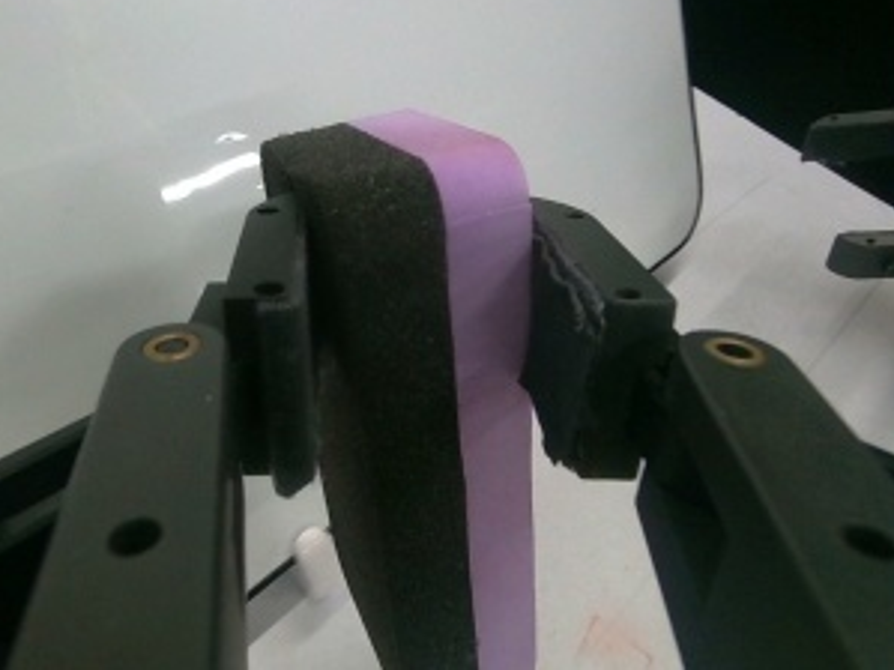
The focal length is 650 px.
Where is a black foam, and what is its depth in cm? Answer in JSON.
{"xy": [363, 183], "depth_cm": 9.4}
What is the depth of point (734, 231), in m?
0.40
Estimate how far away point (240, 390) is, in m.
0.08
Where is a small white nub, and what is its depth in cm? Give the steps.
Pixel: (315, 542)
Opposite edges: (308, 528), (326, 597)
Span in pixels = sqrt((326 - 308)^2 + (597 - 528)^2) = 71 px
True span: about 2.4 cm
Distance from the camera = focal length * true span / span in pixels = 650 * 2.4 / 71 = 22.0 cm
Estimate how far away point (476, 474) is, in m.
0.11
